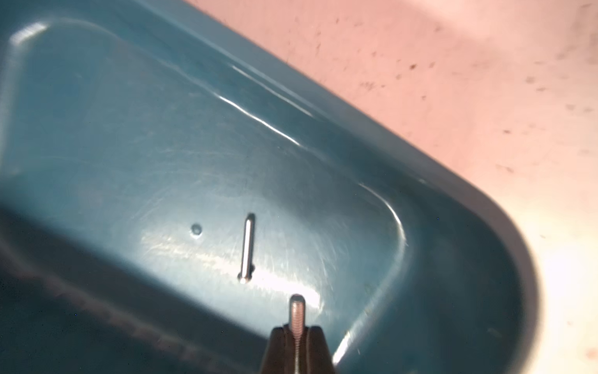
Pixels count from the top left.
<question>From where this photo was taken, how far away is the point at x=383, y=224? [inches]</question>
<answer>Estimated at 5.4 inches.</answer>
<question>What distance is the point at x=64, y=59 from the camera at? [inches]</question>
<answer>Somewhere near 5.0 inches.</answer>
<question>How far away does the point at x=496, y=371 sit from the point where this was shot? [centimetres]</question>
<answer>Its depth is about 7.8 centimetres.</answer>
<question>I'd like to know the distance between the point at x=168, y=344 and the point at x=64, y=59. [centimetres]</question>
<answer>I'd say 14.9 centimetres.</answer>
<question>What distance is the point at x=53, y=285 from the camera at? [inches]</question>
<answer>Its depth is about 5.9 inches.</answer>
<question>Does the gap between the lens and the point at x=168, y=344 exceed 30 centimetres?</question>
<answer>no</answer>
